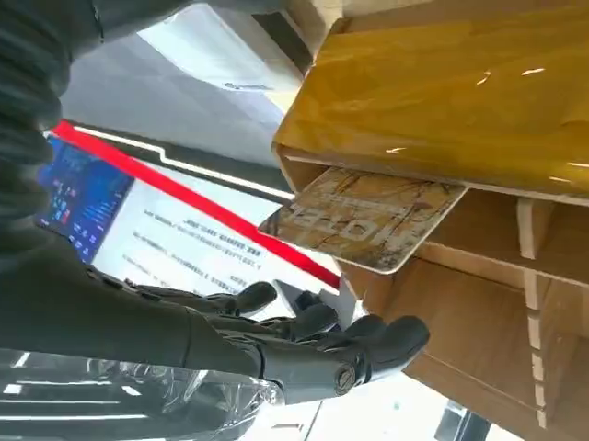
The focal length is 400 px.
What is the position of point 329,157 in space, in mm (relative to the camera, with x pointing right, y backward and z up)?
(13, -146, 23)

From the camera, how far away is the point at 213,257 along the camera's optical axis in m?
3.899

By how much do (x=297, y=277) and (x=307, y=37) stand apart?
3.112m

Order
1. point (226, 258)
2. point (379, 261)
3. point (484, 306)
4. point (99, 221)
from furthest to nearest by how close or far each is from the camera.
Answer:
point (99, 221)
point (226, 258)
point (484, 306)
point (379, 261)

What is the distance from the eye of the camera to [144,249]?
15.245 feet

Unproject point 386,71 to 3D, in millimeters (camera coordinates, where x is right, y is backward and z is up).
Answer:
(33, -141, 54)

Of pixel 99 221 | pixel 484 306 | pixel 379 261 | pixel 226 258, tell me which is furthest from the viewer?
pixel 99 221

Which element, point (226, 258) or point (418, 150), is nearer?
point (418, 150)

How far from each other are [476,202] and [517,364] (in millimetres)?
100

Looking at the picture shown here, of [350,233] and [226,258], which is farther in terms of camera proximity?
[226,258]

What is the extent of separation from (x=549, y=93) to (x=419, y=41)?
0.173 feet

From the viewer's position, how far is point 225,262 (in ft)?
12.422

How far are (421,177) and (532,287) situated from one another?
50mm

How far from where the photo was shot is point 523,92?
10.3 centimetres

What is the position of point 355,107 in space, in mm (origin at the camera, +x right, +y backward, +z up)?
(23, -145, 41)

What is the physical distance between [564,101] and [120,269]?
17.003ft

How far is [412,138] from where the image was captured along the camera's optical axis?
0.403ft

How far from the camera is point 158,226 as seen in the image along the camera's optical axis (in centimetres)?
464.1

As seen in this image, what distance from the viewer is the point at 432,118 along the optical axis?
0.395ft

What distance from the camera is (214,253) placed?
12.866 feet

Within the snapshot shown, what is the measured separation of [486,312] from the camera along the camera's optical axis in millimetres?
204

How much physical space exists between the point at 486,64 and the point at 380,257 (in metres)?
0.068
